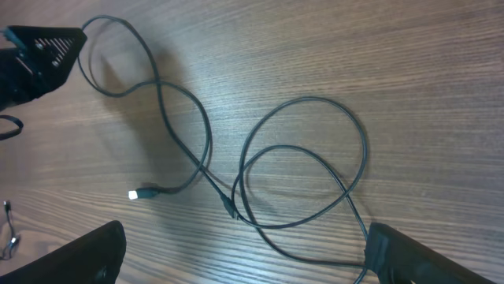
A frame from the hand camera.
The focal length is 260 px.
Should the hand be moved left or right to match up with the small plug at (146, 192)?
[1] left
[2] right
1
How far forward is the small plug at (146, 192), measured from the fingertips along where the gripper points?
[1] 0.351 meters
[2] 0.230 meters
2
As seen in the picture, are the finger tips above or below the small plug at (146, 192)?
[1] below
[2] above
1
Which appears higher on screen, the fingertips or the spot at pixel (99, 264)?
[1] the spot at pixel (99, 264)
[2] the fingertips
2
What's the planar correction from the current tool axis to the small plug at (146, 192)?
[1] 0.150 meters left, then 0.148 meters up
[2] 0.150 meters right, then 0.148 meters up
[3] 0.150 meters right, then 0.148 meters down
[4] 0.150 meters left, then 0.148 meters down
4
